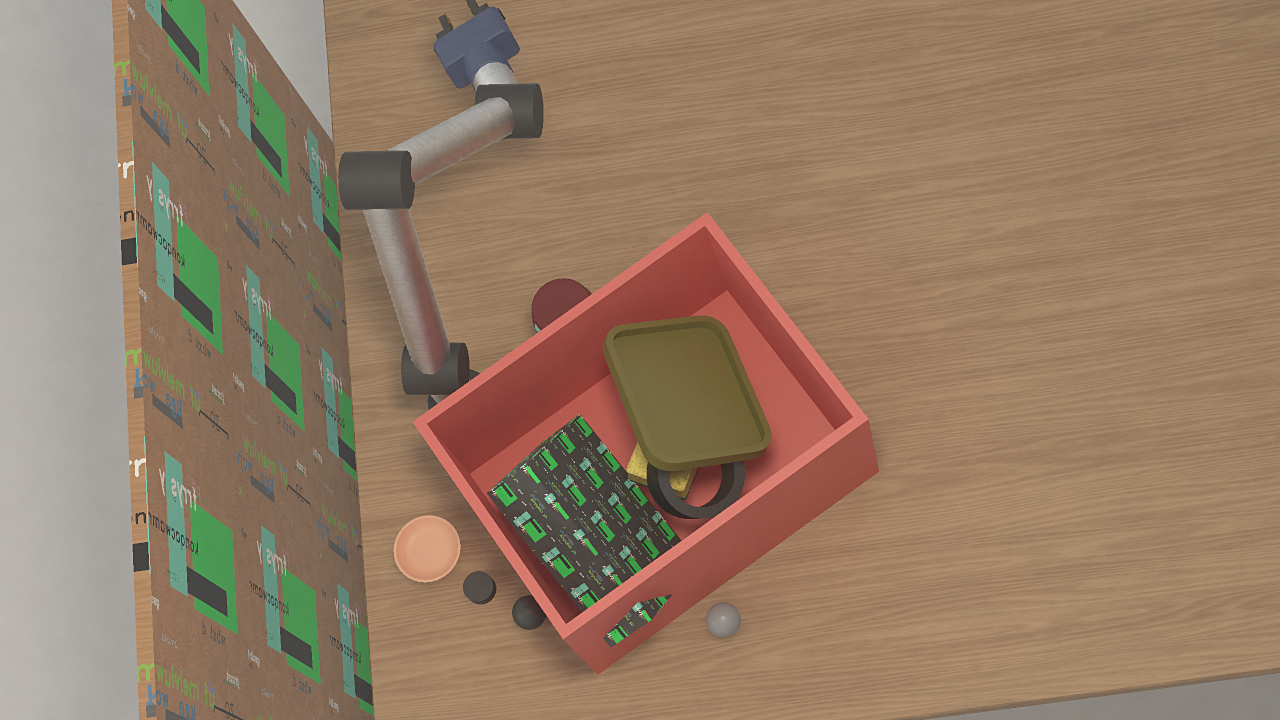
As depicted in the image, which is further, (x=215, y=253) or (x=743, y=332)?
(x=215, y=253)

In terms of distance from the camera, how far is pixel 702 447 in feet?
8.274

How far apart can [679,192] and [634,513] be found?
440 mm

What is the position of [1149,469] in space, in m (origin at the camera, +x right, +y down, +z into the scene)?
(0.579, 0.124, 2.622)

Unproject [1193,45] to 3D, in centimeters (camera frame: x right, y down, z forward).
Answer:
(66.4, -37.7, 276.8)

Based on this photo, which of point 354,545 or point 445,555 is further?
point 354,545

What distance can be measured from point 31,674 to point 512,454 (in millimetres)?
1284

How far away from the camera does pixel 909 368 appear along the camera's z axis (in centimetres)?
270.0

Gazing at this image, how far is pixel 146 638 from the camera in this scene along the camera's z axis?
259.8 centimetres

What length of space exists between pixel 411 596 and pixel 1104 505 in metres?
0.808

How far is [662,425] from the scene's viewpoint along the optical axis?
2.525 m

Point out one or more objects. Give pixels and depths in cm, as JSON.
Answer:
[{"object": "ball", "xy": [723, 619], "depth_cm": 260.3}, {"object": "cap", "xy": [479, 587], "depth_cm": 267.9}]

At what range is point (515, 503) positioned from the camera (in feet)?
8.242

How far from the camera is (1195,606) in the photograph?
2568 millimetres

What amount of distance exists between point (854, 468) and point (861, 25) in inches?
23.25

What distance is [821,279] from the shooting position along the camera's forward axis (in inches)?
108.24

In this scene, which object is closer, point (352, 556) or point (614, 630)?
point (614, 630)

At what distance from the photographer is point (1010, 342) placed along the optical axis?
105.95 inches
